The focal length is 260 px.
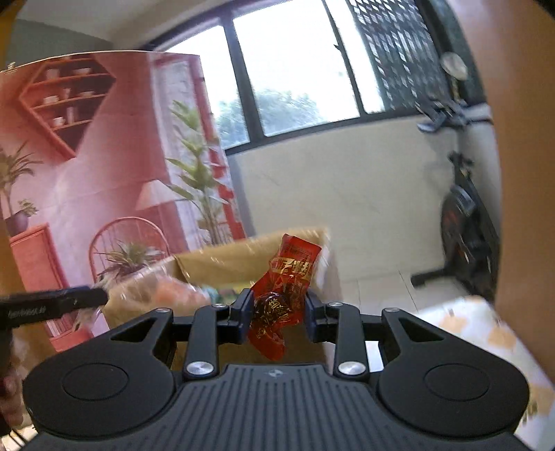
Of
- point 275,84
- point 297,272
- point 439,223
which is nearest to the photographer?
point 297,272

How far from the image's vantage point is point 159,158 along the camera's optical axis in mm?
1169

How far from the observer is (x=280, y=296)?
13.4cm

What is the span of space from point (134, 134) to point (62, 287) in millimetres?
780

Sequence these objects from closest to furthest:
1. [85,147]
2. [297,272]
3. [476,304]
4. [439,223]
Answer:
[297,272], [476,304], [85,147], [439,223]

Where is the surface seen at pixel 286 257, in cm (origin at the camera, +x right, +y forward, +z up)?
(0.6, 14.5, -1.5)

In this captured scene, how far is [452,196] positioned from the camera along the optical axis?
112.0cm

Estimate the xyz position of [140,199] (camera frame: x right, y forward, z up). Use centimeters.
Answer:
(-63.1, 109.5, 14.3)

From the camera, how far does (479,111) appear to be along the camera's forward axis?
961mm

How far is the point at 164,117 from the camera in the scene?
117.8 centimetres

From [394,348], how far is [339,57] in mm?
1888

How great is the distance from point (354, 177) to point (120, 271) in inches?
54.24

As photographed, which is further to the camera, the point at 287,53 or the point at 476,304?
the point at 287,53

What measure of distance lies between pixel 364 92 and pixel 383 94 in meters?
0.131

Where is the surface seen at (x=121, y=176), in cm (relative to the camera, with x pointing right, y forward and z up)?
(-70.6, 102.0, 24.6)

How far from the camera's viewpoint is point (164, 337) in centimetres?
7.2

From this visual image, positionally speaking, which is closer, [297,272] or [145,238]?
[297,272]

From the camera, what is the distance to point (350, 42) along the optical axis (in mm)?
1411

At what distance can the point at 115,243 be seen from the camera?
0.997 metres

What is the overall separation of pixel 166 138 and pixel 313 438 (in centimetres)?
138.4

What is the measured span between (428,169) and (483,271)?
0.765 meters

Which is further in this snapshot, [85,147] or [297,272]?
[85,147]

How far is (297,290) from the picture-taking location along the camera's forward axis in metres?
0.134
